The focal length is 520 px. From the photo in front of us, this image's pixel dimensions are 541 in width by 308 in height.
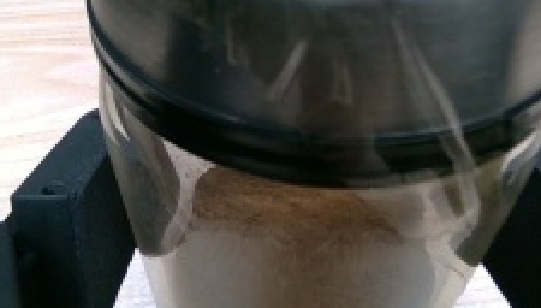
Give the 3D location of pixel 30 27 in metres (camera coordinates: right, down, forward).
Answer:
(-0.109, -0.057, 0.229)

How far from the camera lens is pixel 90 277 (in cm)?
7.5

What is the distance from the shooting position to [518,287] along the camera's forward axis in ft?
0.284

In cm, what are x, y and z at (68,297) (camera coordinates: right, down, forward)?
(-2.8, 2.0, 7.4)

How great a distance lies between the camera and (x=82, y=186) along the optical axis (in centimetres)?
7.3

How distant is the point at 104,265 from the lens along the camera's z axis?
0.081 meters

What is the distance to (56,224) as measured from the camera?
2.78 inches

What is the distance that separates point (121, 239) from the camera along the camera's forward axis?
0.087 metres

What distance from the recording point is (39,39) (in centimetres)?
22.3

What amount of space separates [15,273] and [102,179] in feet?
0.067

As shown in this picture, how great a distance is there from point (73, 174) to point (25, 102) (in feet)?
0.466

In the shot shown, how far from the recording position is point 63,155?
80mm

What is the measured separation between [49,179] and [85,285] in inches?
0.62

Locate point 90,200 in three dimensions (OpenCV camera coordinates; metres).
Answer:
(-0.026, 0.007, 0.074)

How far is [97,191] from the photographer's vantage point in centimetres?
7.7

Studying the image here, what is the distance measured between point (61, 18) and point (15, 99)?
0.054 meters
